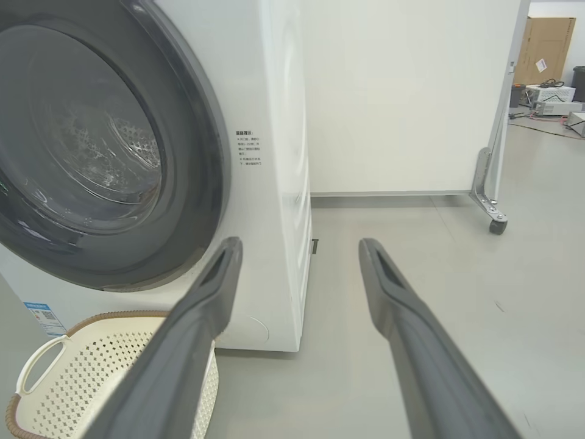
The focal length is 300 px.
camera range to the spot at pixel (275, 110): 358 millimetres
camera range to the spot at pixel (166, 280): 447 millimetres
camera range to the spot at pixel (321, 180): 1030 millimetres
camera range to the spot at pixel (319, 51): 832 millimetres
